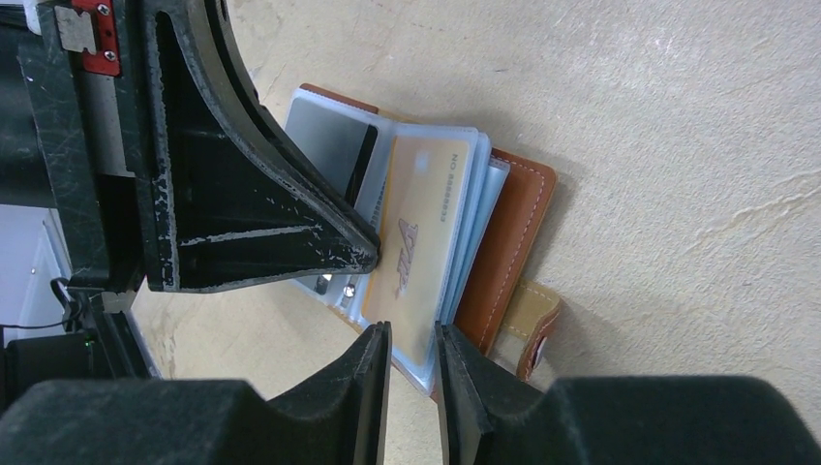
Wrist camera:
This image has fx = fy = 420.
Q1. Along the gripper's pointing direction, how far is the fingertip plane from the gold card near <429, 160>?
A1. Around 5.1 centimetres

